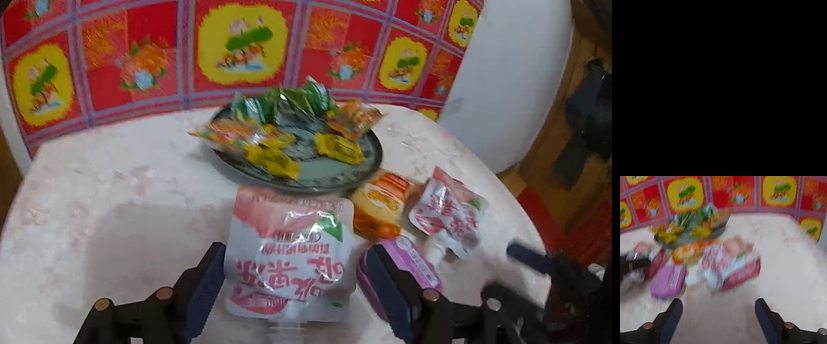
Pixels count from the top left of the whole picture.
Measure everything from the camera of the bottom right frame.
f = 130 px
### Please estimate how far the dark pink packet seen at (741, 274) lies from point (704, 207). Answer in mm. No need to be exact. Tell me briefly.
approx 225 millimetres

### The purple packet seen at (668, 281) is how far from the camera? Answer in mm. No need to be exact. Answer in a sentence.
It's roughly 152 millimetres from the lens.

### Is point (684, 182) farther from the camera than point (712, 290), or is it the other way around? Tell me briefly.
Looks like point (684, 182).

### What distance is there between the orange packet seen at (692, 251) and the purple packet seen at (668, 281)? Answer in mm. No need to be exact. Tell me briefly.
roughly 59 millimetres

### Which is the far one, the orange packet seen at (692, 251) or the dark pink packet seen at (741, 274)? Answer in a sentence.
The more distant is the orange packet.

